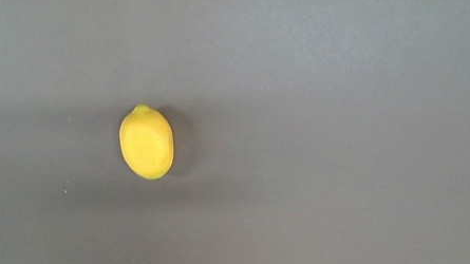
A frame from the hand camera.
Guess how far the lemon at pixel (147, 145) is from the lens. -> Maybe 0.473 m.
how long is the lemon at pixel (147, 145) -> My estimate is 0.088 m.
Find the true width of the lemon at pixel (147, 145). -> Just about 0.060 m.
